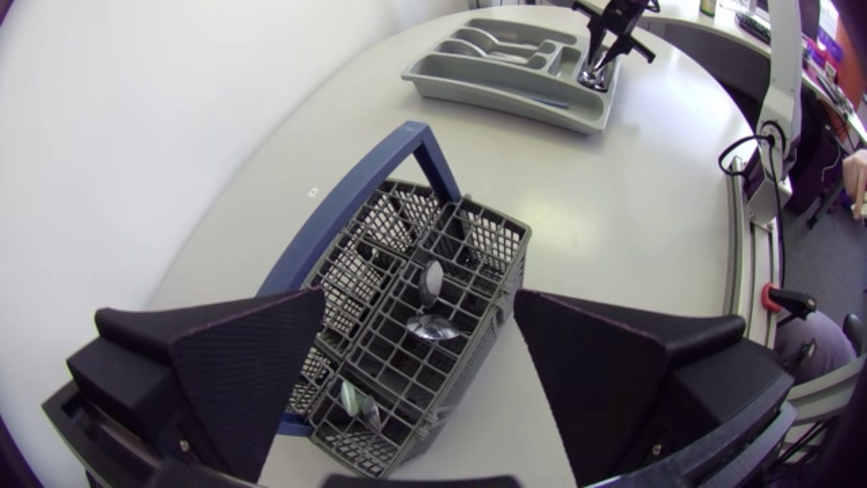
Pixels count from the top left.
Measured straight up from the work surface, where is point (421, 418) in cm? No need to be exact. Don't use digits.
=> twelve centimetres
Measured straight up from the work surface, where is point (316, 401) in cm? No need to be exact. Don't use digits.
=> twelve centimetres
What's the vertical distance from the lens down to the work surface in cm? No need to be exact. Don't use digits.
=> thirty-two centimetres
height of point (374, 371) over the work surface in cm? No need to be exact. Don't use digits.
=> twelve centimetres
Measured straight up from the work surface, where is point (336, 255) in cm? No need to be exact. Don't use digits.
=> eleven centimetres
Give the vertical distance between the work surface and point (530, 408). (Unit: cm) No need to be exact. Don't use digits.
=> zero centimetres
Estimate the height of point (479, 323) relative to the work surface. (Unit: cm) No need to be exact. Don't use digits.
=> twelve centimetres
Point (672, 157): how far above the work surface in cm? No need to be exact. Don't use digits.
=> zero centimetres
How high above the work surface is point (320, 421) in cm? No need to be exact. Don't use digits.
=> twelve centimetres
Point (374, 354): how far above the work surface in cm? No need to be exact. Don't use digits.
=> twelve centimetres
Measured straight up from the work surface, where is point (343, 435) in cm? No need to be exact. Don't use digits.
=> twelve centimetres
